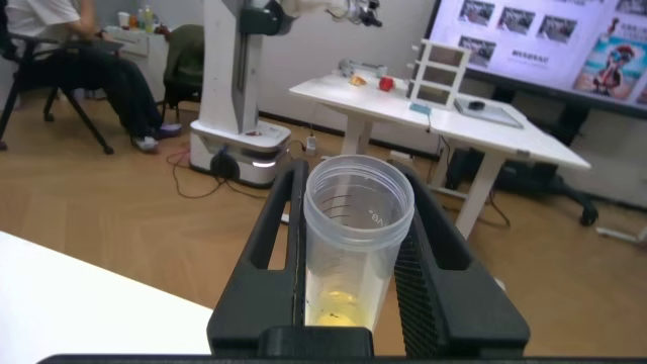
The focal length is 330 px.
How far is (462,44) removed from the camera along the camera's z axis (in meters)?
2.301

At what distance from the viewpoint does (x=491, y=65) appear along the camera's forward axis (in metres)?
2.309

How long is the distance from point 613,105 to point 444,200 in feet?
4.309

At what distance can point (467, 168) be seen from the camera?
8.714 feet

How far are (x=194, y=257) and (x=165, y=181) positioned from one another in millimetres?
706

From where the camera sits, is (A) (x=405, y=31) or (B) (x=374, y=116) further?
(A) (x=405, y=31)

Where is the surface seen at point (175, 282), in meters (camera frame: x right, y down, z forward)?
(-0.571, 0.381, 1.282)

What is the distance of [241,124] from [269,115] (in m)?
1.447

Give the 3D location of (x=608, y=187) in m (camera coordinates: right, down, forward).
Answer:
(2.516, 0.019, 2.844)

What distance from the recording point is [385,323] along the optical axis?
129.5 centimetres

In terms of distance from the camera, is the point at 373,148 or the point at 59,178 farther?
the point at 373,148

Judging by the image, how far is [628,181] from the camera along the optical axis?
2784 millimetres

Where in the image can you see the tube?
(356, 243)

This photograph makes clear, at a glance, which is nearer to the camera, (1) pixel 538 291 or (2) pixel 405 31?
(1) pixel 538 291

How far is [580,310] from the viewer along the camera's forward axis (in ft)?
5.133

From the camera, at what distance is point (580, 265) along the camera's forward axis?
1929mm

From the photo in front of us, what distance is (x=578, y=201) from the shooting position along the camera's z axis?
2410 millimetres

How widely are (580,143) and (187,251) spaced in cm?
313.6
